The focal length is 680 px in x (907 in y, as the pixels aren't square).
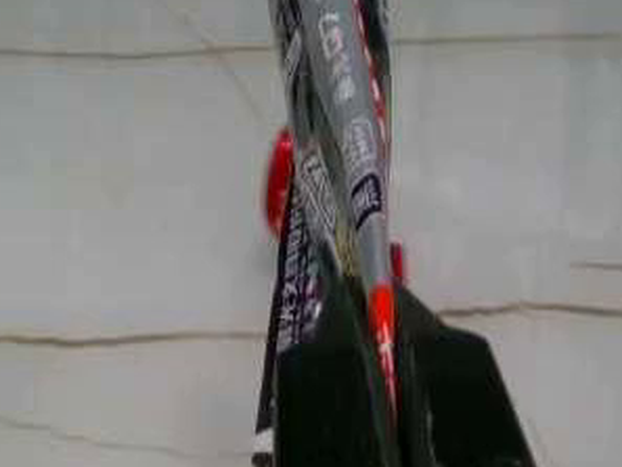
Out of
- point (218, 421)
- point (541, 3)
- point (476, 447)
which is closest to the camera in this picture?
point (476, 447)

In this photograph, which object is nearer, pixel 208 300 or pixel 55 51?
pixel 208 300

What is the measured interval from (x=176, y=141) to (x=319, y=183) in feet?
1.21

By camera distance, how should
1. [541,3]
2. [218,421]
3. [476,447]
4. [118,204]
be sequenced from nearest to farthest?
[476,447], [218,421], [118,204], [541,3]

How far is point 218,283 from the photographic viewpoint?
38.6 centimetres

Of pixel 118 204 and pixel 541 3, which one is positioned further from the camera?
pixel 541 3

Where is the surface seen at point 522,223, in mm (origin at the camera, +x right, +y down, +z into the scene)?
(123, -4, 398)

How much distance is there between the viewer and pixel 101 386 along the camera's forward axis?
34.1 cm

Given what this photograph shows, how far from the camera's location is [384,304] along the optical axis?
0.406 ft

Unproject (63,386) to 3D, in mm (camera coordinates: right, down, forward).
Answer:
(-129, 59, 343)

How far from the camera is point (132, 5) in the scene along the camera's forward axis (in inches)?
27.61

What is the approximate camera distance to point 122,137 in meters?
0.52

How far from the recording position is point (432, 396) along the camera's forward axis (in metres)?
0.11

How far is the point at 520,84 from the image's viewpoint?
0.51 meters

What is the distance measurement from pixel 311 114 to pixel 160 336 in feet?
0.76

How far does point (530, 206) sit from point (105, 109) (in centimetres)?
33.3

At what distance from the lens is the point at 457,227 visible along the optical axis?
401mm

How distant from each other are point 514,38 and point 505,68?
46 mm

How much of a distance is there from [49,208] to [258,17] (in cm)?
26.6

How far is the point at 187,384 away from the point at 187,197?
5.43 inches

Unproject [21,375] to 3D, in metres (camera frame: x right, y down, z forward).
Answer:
(-0.154, 0.057, 0.351)

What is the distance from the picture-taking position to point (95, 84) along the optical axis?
0.58 meters
